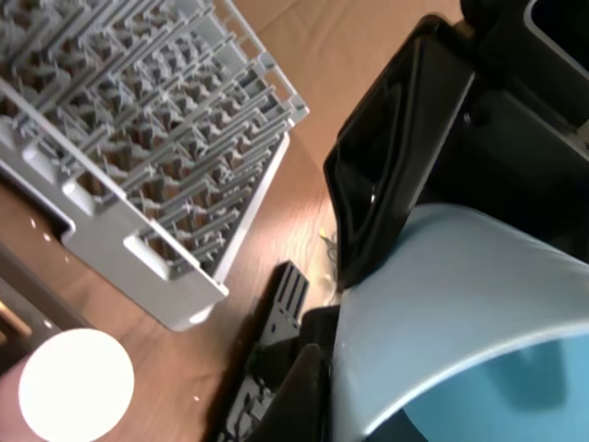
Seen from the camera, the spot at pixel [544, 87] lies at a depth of 5.0 in.
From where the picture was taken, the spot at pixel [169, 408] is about 17.1 in away.
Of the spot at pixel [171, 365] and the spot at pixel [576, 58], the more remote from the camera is the spot at pixel [171, 365].
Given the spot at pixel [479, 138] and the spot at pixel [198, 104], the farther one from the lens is the spot at pixel [198, 104].
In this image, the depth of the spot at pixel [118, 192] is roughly 14.5 in.
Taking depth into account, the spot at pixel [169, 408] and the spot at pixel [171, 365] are 1.7 in apart.
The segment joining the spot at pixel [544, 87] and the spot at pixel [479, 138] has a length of 1.0 in.
